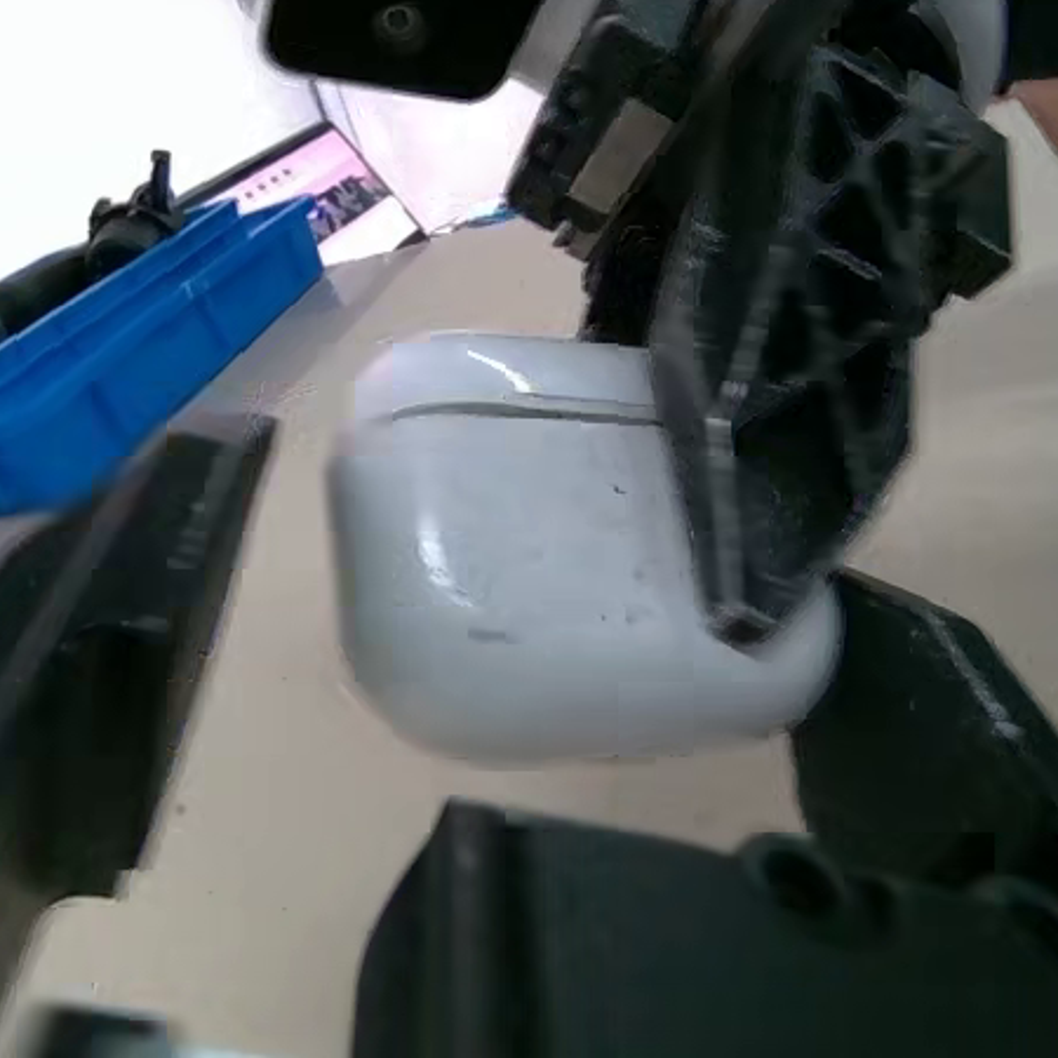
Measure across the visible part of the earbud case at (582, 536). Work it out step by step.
Physical span ≈ 4.0 cm
Opposite edges: (570, 342), (596, 760)
Span in pixels = √((596 - 570)² + (760 - 342)²) = 419 px
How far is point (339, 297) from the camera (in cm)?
62.3
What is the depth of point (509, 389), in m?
0.087
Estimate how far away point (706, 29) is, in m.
0.106
